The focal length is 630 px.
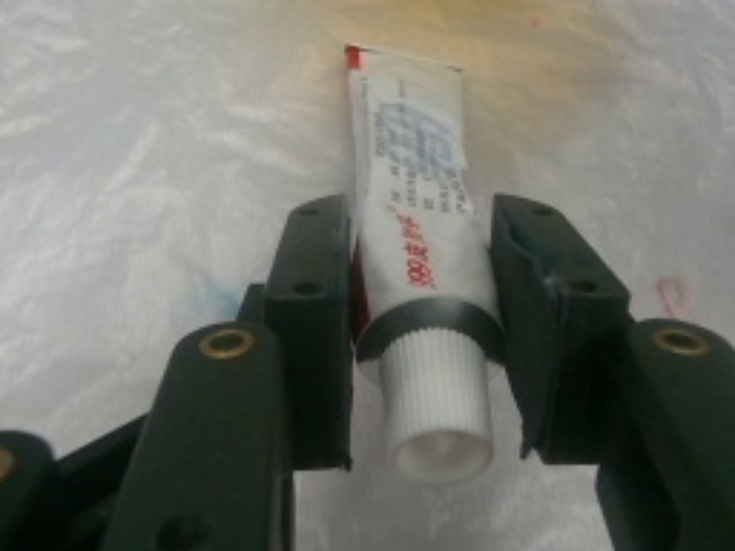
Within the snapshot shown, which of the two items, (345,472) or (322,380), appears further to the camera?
(345,472)

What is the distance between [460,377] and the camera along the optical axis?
89 mm

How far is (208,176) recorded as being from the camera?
0.156m

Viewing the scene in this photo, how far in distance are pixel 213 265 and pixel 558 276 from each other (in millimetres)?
88

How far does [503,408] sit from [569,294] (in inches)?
2.21

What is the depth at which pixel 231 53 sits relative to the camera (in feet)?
0.582

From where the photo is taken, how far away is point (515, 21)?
191 mm

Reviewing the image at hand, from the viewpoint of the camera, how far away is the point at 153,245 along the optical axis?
5.73 inches

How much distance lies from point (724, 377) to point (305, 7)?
0.534 feet

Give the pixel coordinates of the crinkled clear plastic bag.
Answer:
[38, 162]

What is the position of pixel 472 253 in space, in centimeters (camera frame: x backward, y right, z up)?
(-10.2, 1.7, 0.3)

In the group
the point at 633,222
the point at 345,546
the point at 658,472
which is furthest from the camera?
the point at 633,222

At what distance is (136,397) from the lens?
128mm

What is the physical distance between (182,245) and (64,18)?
8.5cm

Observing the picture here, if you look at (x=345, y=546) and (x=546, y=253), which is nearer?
(x=546, y=253)

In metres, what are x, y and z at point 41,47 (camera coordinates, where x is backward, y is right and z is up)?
(-0.173, -0.089, 0.062)

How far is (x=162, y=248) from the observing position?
0.145 meters

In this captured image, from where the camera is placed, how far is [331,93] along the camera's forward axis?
0.172 m

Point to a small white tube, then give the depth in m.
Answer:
[412, 216], 0.104 m
